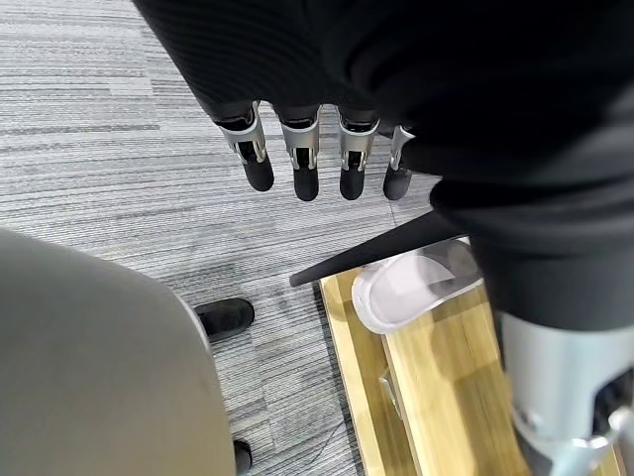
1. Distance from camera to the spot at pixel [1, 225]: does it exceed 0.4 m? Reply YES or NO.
YES
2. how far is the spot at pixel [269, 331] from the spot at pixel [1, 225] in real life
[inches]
Approx. 18.2 in
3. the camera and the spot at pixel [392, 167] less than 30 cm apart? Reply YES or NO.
YES
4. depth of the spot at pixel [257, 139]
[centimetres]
Approx. 14.4 cm
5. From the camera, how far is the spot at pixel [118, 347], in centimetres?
Approx. 9.2 cm
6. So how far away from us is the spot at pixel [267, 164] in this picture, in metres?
Approx. 0.167 m
